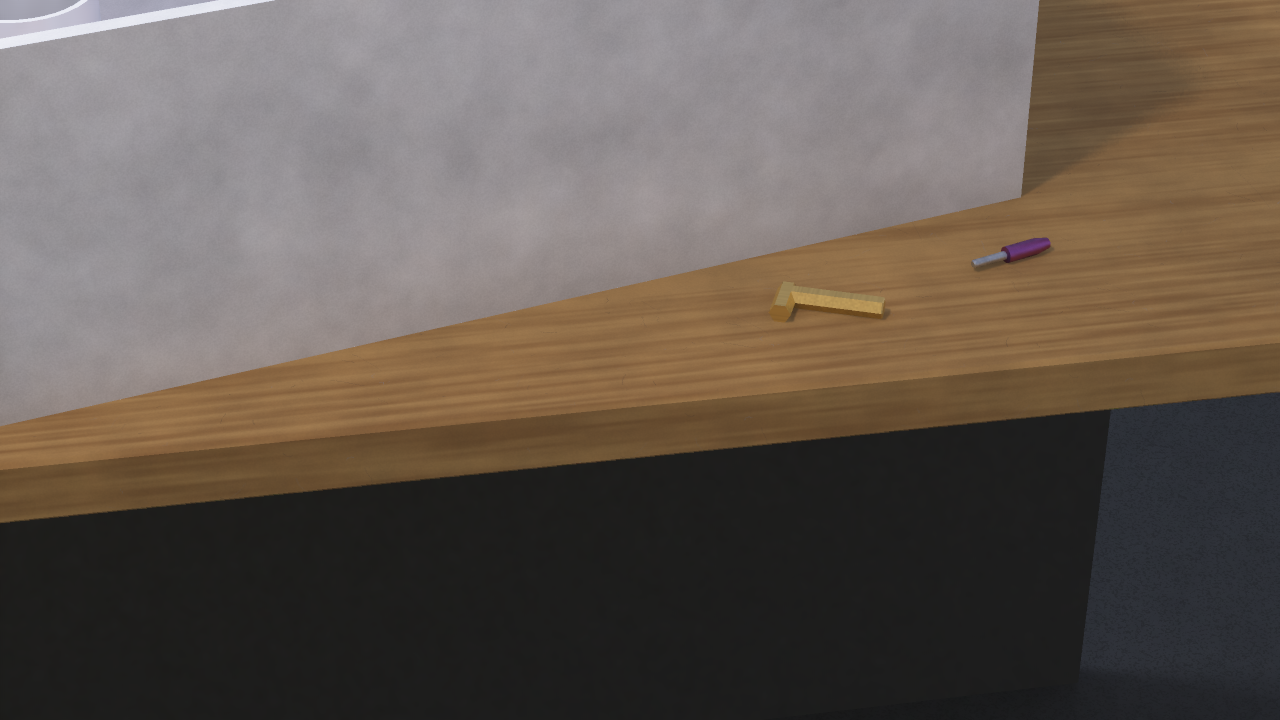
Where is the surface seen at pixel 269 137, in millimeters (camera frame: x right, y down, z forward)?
(-151, -91, 1107)

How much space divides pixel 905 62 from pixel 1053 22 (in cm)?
25.1

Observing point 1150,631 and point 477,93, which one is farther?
point 1150,631

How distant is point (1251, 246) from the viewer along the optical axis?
125.1 cm

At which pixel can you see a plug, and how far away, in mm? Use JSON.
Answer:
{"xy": [1014, 252], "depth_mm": 1233}

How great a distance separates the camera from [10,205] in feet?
3.528

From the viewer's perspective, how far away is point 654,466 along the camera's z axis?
201.6cm

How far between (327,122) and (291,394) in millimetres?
118

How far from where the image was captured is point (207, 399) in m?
1.143

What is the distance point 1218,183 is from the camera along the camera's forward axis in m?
1.299

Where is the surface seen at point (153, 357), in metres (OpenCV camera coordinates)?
(-0.204, -0.001, 1.139)

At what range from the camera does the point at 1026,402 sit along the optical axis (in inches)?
46.41

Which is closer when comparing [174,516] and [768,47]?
[768,47]

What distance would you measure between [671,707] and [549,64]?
1084 millimetres

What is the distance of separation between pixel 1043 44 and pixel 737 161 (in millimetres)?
282

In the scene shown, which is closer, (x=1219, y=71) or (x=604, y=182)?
(x=604, y=182)

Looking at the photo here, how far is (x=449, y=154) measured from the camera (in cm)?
114.6

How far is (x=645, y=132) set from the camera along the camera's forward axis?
3.874ft
